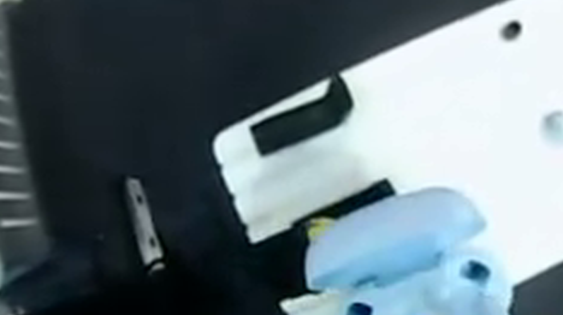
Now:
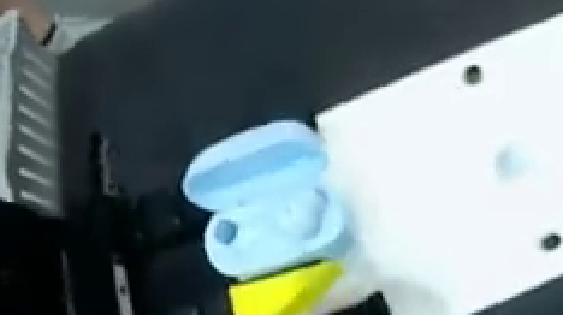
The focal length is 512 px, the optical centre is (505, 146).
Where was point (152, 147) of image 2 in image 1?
[138, 117]
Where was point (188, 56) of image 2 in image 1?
[169, 5]
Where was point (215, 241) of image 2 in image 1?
out of view
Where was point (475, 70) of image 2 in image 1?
[514, 27]
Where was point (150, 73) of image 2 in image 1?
[123, 27]
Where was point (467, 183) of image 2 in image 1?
[511, 150]
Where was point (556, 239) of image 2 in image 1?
out of view
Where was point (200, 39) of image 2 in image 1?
out of view
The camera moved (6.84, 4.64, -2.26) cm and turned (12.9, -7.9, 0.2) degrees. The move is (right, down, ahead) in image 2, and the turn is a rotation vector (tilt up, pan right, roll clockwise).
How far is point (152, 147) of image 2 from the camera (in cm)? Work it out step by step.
Match in image 1: (138, 117)
Lens distortion: too large to triangulate
Depth by eye ≈ 32.8 cm
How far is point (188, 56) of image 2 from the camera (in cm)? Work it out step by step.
Match in image 1: (169, 5)
Lens distortion: too large to triangulate
Depth by eye ≈ 35.2 cm
